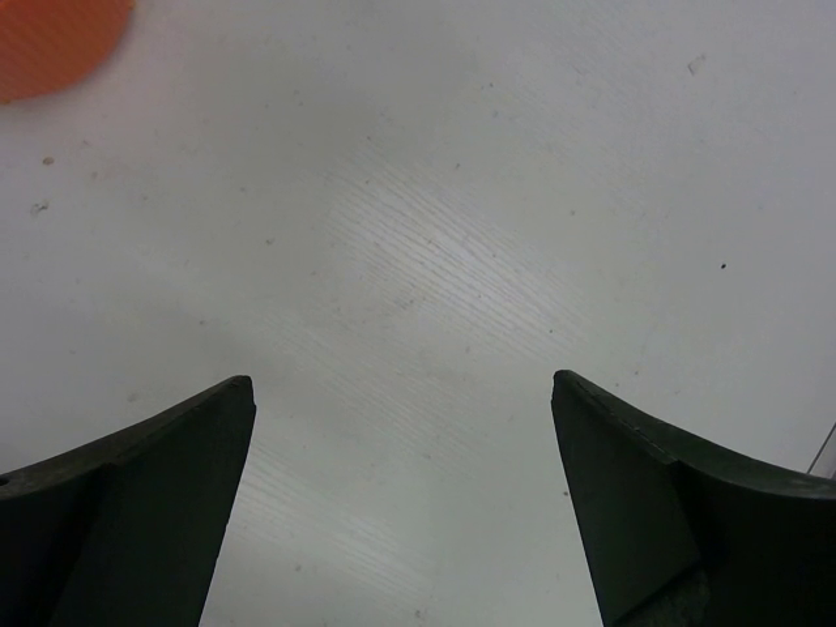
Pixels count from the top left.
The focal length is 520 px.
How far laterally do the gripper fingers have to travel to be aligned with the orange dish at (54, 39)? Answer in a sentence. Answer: The TCP must translate sideways to align with the orange dish at (54, 39), by 6.4 inches to the left.
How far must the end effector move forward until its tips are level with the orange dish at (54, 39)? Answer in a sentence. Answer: Only counting the approach direction, the orange dish at (54, 39) is forward of the fingertip plane by 6.7 inches.
